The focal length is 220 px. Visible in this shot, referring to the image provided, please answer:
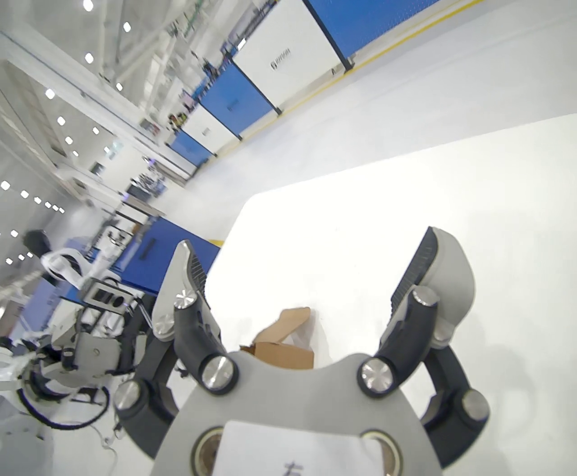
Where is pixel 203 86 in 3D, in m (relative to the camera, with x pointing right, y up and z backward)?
(-1.664, 2.713, -3.927)

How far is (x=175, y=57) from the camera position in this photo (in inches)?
168.44

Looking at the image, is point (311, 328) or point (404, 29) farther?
point (404, 29)

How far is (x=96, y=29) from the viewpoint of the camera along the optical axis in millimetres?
3512

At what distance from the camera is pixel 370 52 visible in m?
2.656

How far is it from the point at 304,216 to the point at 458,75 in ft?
5.933

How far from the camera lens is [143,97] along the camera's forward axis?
4995 millimetres

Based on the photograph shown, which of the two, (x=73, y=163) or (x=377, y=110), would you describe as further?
(x=73, y=163)

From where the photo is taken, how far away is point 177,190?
5.580 meters

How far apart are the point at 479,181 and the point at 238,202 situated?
2.706 metres

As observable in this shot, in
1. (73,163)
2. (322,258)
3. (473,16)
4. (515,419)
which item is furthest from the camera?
(73,163)

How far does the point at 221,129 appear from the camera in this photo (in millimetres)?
4514

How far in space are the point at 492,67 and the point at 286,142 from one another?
2.106 meters

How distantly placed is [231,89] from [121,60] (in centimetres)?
289.2

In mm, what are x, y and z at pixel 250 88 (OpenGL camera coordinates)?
(-705, 2408, -3572)

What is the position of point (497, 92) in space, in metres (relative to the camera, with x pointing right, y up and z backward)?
(1.184, 0.809, -1.179)

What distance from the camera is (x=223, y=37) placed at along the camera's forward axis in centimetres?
386.3

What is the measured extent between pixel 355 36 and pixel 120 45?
4930mm

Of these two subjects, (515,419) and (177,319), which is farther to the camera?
(515,419)

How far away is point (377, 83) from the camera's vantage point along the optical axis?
218.2 cm

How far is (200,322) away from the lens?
0.249 feet

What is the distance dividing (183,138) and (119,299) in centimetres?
566.0

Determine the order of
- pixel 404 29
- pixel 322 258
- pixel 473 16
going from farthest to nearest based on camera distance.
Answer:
pixel 404 29, pixel 473 16, pixel 322 258
